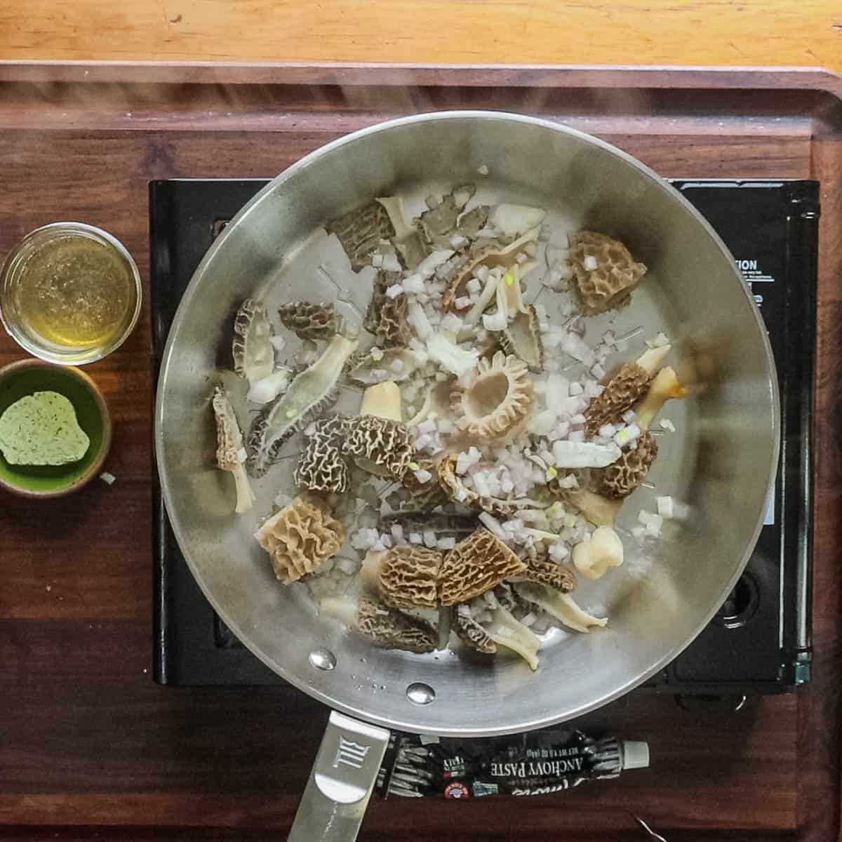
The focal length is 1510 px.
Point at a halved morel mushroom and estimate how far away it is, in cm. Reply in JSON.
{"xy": [297, 404], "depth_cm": 75.1}
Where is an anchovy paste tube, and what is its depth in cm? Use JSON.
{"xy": [504, 765], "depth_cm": 76.6}
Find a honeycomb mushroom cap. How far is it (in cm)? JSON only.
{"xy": [300, 537], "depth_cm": 73.2}
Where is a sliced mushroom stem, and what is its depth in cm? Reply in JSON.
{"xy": [560, 607], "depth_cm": 75.3}
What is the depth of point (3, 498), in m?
0.777
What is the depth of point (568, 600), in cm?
74.9
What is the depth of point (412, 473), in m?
0.740
